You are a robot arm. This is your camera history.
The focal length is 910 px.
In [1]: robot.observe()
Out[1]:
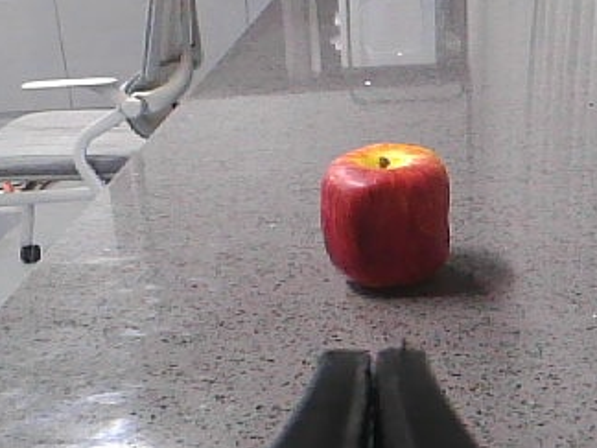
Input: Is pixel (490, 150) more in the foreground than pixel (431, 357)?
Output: No
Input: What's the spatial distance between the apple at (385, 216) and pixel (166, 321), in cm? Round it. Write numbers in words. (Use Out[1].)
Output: Twelve centimetres
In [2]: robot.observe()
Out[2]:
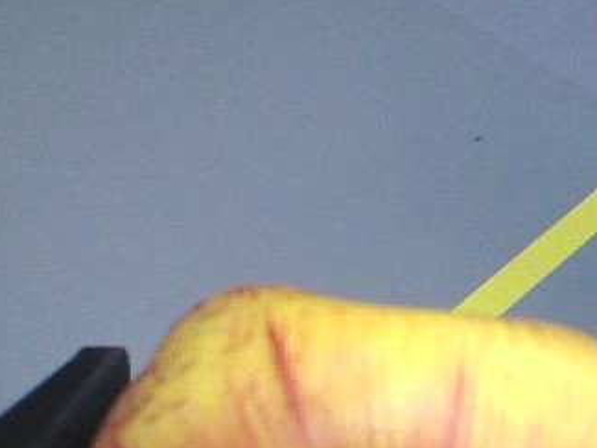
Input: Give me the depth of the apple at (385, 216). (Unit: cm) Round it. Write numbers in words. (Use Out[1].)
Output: Forty-three centimetres
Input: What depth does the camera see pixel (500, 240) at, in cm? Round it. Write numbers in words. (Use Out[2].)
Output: One hundred thirty-six centimetres
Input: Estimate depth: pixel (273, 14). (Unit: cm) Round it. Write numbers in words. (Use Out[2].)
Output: One hundred eighty centimetres
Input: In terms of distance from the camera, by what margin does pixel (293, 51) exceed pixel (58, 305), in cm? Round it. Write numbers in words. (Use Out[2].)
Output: Twenty-eight centimetres
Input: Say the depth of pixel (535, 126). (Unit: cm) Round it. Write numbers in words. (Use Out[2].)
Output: One hundred forty-eight centimetres
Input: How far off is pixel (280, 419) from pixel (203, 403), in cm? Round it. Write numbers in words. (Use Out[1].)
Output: Four centimetres
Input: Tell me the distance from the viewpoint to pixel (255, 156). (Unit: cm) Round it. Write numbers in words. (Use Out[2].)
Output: One hundred fifty-seven centimetres
